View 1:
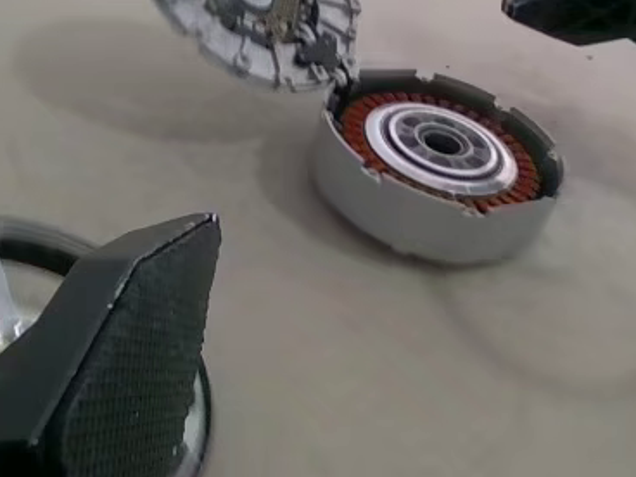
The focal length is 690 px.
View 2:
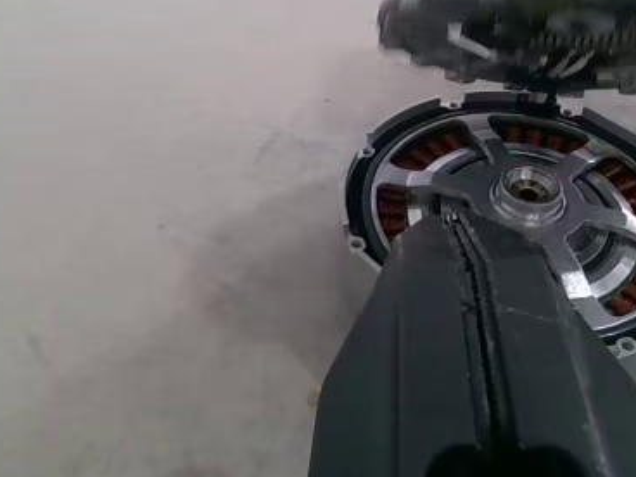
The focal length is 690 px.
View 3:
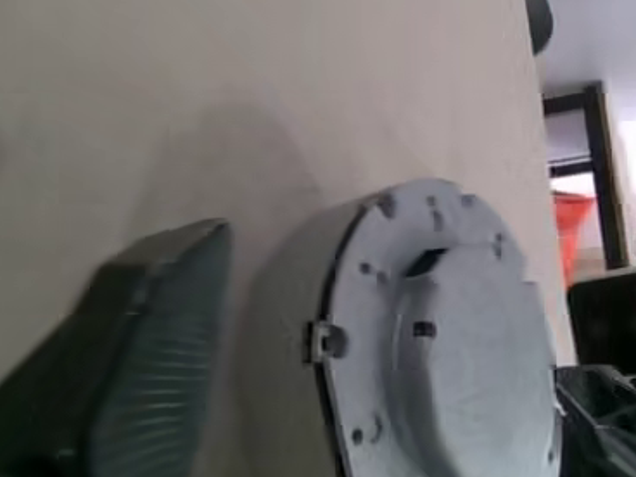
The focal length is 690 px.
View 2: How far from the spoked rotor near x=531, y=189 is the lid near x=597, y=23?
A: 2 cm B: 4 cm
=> B
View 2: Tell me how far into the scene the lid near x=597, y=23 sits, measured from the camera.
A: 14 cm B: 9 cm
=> A
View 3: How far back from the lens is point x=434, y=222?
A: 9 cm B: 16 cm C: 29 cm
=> B
